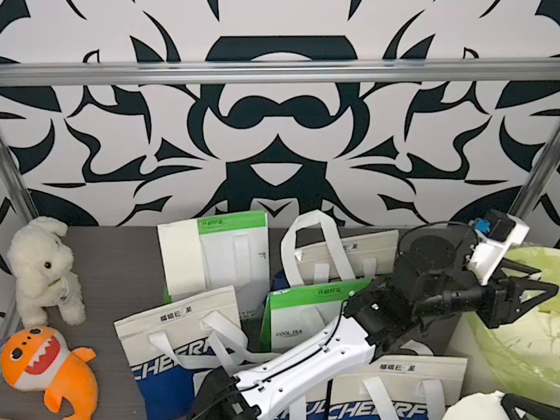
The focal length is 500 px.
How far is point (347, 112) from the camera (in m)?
1.057
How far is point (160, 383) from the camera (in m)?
0.817
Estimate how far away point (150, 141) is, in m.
1.103
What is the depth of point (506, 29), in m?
0.923
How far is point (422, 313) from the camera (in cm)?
67.7
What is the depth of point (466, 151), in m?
1.138
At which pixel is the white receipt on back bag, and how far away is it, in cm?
(180, 242), 90.1 cm
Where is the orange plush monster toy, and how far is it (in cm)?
(33, 359), 90.4 cm
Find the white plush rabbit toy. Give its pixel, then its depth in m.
(39, 261), 0.925 m
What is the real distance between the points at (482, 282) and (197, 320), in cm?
42.7
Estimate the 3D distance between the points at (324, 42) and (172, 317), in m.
0.588
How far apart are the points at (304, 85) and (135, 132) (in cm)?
37.6
